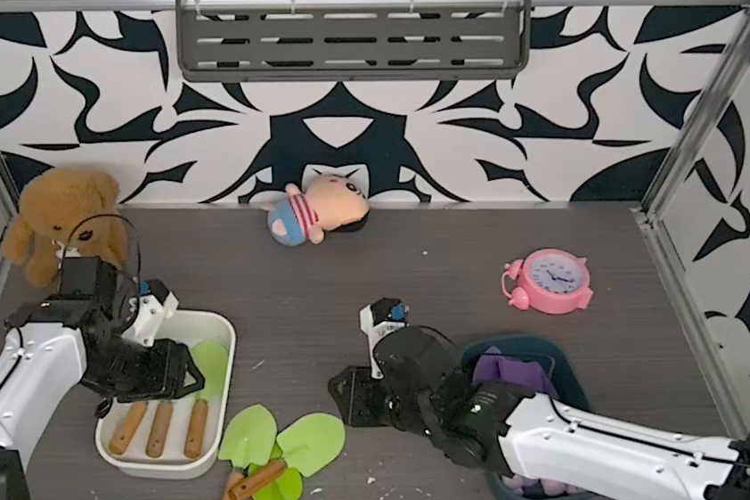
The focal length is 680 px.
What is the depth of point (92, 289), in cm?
72.7
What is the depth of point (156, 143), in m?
1.166
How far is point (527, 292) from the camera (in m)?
1.086
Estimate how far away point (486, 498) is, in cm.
89.7
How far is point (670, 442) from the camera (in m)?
0.512
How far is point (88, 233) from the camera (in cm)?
98.8
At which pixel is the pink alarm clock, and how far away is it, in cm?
(549, 279), 109.7 cm
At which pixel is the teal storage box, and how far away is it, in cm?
(568, 384), 95.8 cm
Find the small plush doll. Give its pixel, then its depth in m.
(332, 202), 1.134 m
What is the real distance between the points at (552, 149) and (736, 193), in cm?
28.9
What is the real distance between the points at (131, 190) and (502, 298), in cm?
68.9
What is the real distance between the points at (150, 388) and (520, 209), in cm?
77.1
